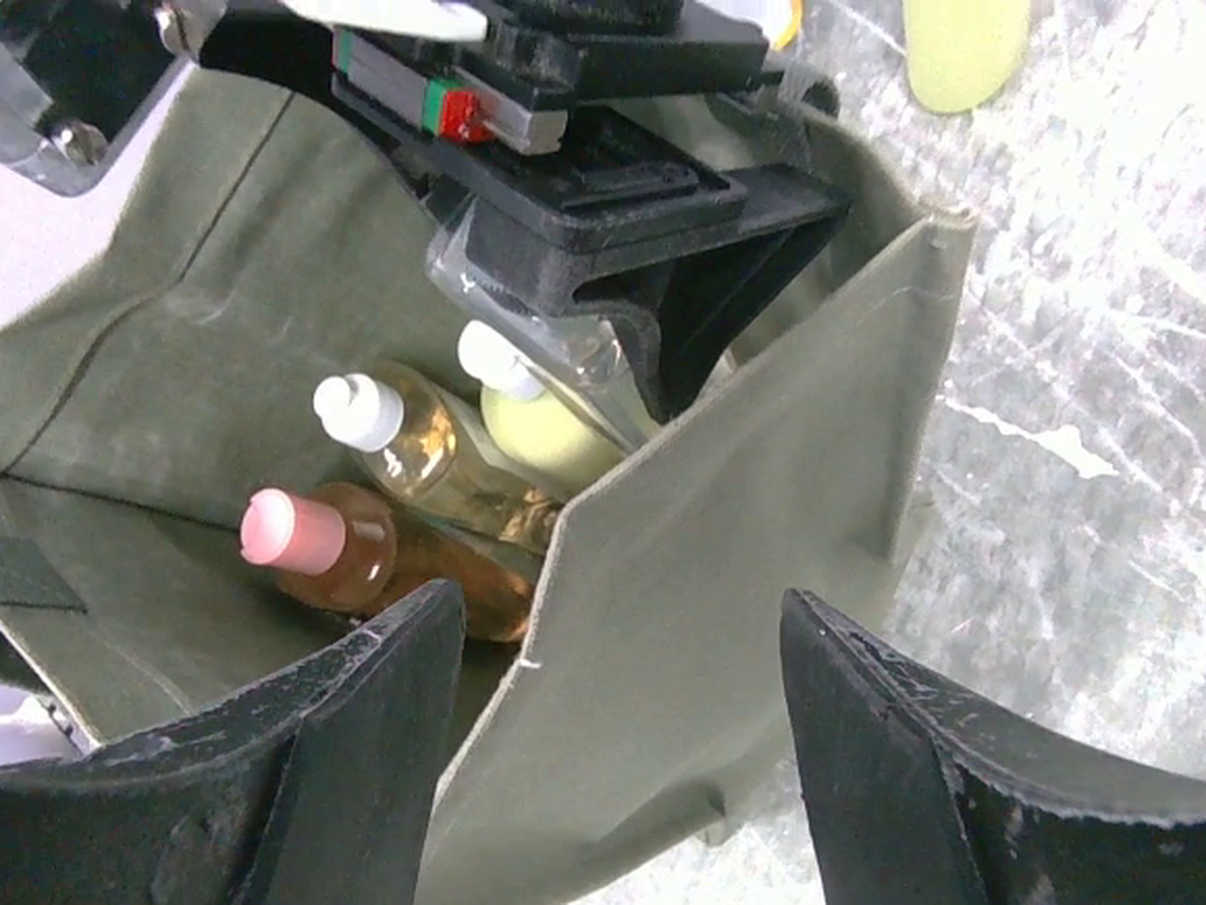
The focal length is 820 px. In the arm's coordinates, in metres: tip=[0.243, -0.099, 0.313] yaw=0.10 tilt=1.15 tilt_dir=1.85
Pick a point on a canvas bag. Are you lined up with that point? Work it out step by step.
Canvas bag: at (134, 406)
Going straight down, the gripper lands at: (855, 676)
Gap right in the picture ≈ -0.230 m
Gap up in the picture ≈ 0.091 m
Picture right, in the arm's axes = (cos(yaw), sin(yaw)) = (cos(0.10), sin(0.10)) = (0.995, 0.100)
Picture up, in the arm's axes = (-sin(yaw), cos(yaw)) = (-0.100, 0.995)
Move = gap right * picture right + gap up * picture up = -0.230 * (0.995, 0.100) + 0.091 * (-0.100, 0.995) = (-0.238, 0.068) m
New position = tip + move = (0.243, -0.099) + (-0.238, 0.068) = (0.005, -0.031) m
Length of the move = sqrt((-0.238)^2 + 0.068^2) = 0.248 m
Lined up (within 0.02 m)? 0.248 >= 0.02, so no
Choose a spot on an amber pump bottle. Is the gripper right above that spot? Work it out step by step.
Amber pump bottle: at (350, 552)
Going straight down, the gripper lands at: (855, 676)
Gap right in the picture ≈ -0.185 m
Gap up in the picture ≈ 0.046 m
Picture right, in the arm's axes = (cos(yaw), sin(yaw)) = (cos(0.10), sin(0.10)) = (0.995, 0.100)
Picture up, in the arm's axes = (-sin(yaw), cos(yaw)) = (-0.100, 0.995)
Move = gap right * picture right + gap up * picture up = -0.185 * (0.995, 0.100) + 0.046 * (-0.100, 0.995) = (-0.189, 0.027) m
New position = tip + move = (0.243, -0.099) + (-0.189, 0.027) = (0.054, -0.072) m
Length of the move = sqrt((-0.189)^2 + 0.027^2) = 0.191 m
Lined up (within 0.02 m)? 0.191 >= 0.02, so no
